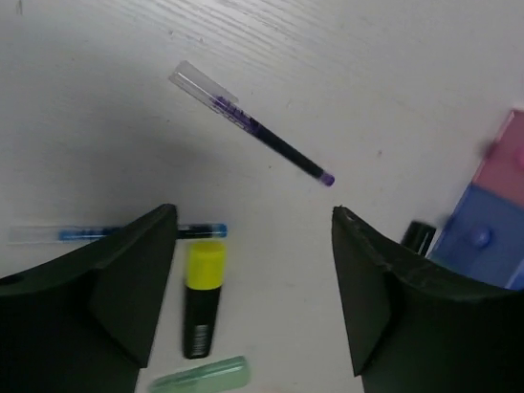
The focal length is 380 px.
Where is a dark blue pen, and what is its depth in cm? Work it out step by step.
Location: (255, 129)
Endpoints: (175, 68), (332, 184)
Span in the image = √((332 − 175)² + (184 − 68)²) = 195 px
True span ≈ 14.6 cm
Depth = focal length × true span / span in the image = 380 × 14.6 / 195 = 28.5 cm
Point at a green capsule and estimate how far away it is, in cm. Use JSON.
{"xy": [202, 377], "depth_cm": 31.9}
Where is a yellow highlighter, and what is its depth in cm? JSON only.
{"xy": [202, 299], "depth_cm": 28.3}
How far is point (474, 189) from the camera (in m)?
0.338
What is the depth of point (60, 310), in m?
0.068
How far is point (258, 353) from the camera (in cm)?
34.0
